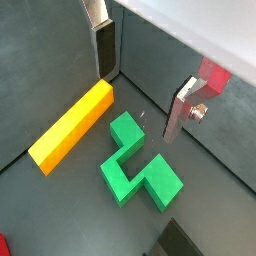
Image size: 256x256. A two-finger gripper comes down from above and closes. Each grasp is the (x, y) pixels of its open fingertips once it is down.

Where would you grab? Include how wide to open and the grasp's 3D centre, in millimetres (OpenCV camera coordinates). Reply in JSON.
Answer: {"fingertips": [[105, 194], [127, 173]], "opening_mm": 50, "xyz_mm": [-16, 77, 292]}

